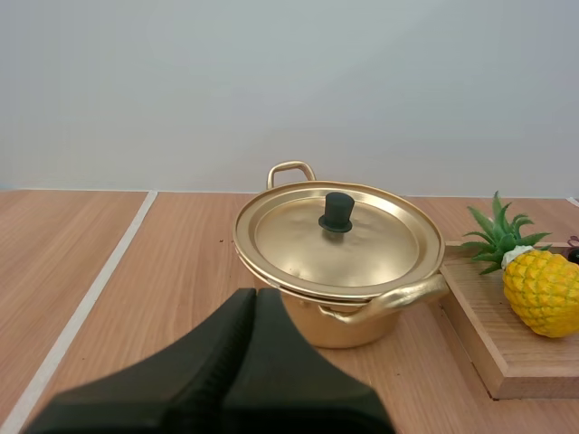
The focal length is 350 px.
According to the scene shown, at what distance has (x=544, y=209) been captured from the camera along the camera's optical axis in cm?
49.6

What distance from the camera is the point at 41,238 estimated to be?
0.376 m

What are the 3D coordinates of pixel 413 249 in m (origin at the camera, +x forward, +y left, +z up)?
(0.273, -0.092, -0.026)

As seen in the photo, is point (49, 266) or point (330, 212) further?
point (49, 266)

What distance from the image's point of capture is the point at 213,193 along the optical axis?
0.486 meters

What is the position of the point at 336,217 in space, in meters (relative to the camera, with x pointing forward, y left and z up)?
(0.275, -0.032, -0.001)

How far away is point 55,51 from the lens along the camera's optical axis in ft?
1.267

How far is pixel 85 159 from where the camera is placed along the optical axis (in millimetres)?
453

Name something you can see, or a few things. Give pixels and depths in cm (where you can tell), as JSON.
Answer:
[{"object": "bench", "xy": [137, 289], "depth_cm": 31.8}, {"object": "gold pot", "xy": [349, 325]}]

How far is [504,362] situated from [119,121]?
1.518 ft

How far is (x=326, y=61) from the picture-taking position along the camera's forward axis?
0.408 metres

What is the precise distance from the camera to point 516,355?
0.265 metres

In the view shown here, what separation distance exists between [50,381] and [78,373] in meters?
0.017

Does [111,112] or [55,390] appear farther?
[111,112]

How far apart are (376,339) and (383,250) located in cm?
7.5

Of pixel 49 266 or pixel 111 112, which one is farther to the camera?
pixel 111 112

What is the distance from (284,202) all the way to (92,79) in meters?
0.277

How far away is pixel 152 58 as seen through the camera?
1.297 feet
